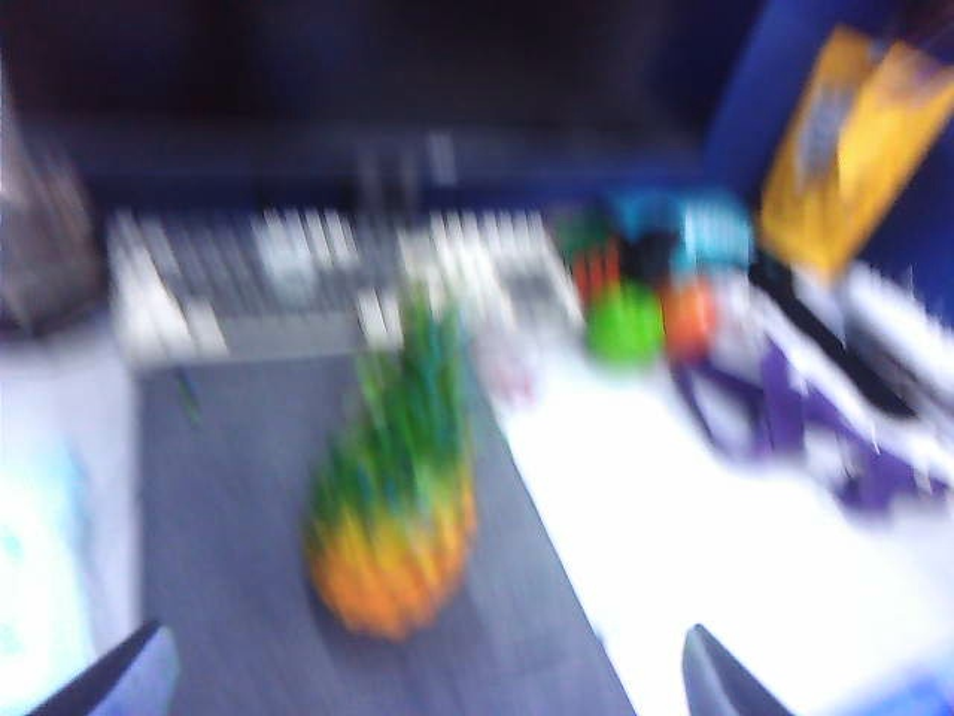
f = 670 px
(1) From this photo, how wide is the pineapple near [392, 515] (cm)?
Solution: 8.5 centimeters.
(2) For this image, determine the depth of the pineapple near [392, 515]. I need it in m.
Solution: 0.369 meters.
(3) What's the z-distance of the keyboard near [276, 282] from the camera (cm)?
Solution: 62.2 centimeters.
